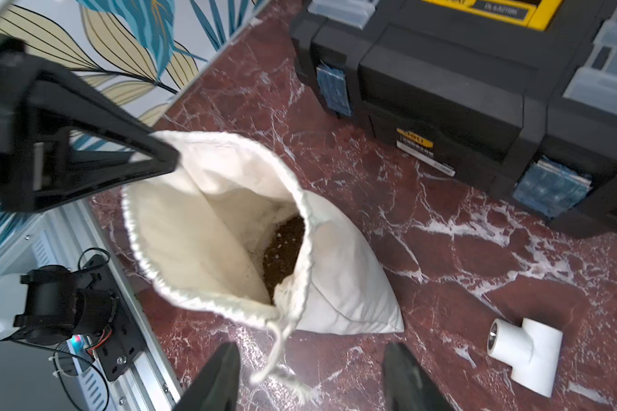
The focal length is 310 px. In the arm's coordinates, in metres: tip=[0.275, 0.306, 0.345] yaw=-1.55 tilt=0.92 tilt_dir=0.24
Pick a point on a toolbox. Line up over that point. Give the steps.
Toolbox: at (561, 74)
Spot straight below the gripper: (381, 338)
Offset right in the image ≈ 0.173 m
Offset up in the image ≈ 0.189 m
Image right, in the arm's axes = (cos(yaw), sin(yaw)) = (cos(-1.55), sin(-1.55)) = (0.021, -1.000)
Image up, in the arm's axes = (-sin(yaw), cos(yaw)) = (1.000, 0.021)
Move = offset right × image right + offset up × image up = 0.173 × (0.021, -1.000) + 0.189 × (1.000, 0.021) = (0.193, -0.169) m
New position = tip + move = (0.275, 0.306) + (0.193, -0.169) = (0.468, 0.137) m
Distance to move = √(0.193² + (-0.169)²) = 0.257 m
Already lined up (within 0.02 m)? 0.257 ≥ 0.02, so no
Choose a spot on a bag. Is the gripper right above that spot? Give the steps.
Bag: at (204, 215)
Spot straight below the gripper: (381, 338)
Offset right in the image ≈ -0.109 m
Offset up in the image ≈ 0.081 m
Image right, in the arm's axes = (cos(yaw), sin(yaw)) = (cos(-1.55), sin(-1.55)) = (0.021, -1.000)
Image up, in the arm's axes = (-sin(yaw), cos(yaw)) = (1.000, 0.021)
Move = offset right × image right + offset up × image up = -0.109 × (0.021, -1.000) + 0.081 × (1.000, 0.021) = (0.079, 0.111) m
New position = tip + move = (0.275, 0.306) + (0.079, 0.111) = (0.354, 0.417) m
Distance to move = √(0.079² + 0.111²) = 0.136 m
Lined up (within 0.02 m)? 0.136 ≥ 0.02, so no
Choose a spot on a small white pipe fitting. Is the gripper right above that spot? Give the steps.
Small white pipe fitting: at (524, 348)
Spot straight below the gripper: (381, 338)
Offset right in the image ≈ 0.146 m
Offset up in the image ≈ -0.005 m
Image right, in the arm's axes = (cos(yaw), sin(yaw)) = (cos(-1.55), sin(-1.55)) = (0.021, -1.000)
Image up, in the arm's axes = (-sin(yaw), cos(yaw)) = (1.000, 0.021)
Move = offset right × image right + offset up × image up = 0.146 × (0.021, -1.000) + (-0.005) × (1.000, 0.021) = (-0.002, -0.146) m
New position = tip + move = (0.275, 0.306) + (-0.002, -0.146) = (0.273, 0.160) m
Distance to move = √((-0.002)² + (-0.146)²) = 0.146 m
Lined up (within 0.02 m)? 0.146 ≥ 0.02, so no
